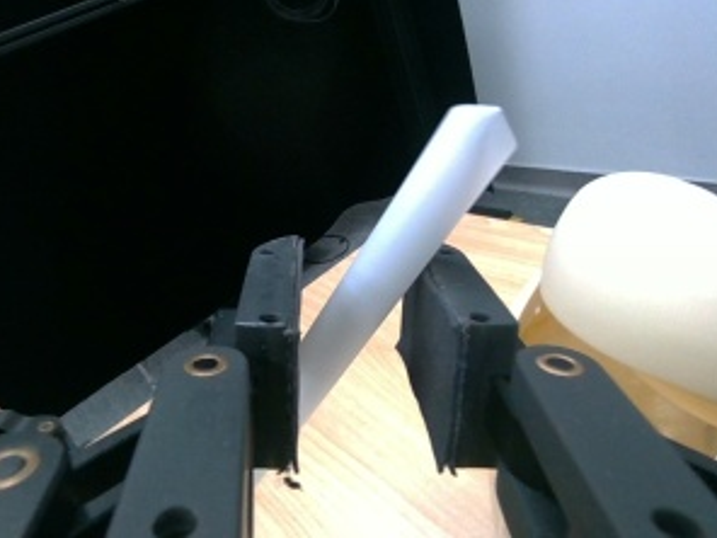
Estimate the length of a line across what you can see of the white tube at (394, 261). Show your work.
Physical span ≈ 1.0 cm
Endpoints: (367, 242), (416, 277)
Span in the image = √((416 - 367)² + (277 - 242)²) = 60 px
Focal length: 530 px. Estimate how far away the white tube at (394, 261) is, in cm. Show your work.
Depth = focal length · physical span / span in the image = 530 · 1.0 / 60 = 8.8 cm
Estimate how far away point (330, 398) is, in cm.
47.7
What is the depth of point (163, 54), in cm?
130.5
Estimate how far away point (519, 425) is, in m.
0.07
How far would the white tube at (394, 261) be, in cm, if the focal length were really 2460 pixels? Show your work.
Depth = focal length · physical span / span in the image = 2460 · 1.0 / 60 = 41.0 cm
